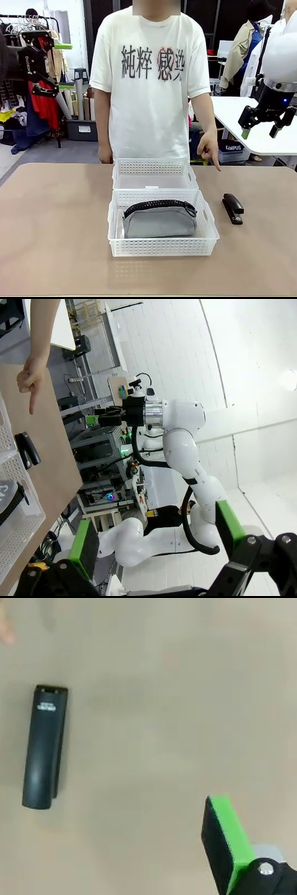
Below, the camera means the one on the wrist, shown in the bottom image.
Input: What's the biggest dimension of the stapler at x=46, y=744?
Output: 4.6 in.
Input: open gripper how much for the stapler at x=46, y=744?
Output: 1.2 in.
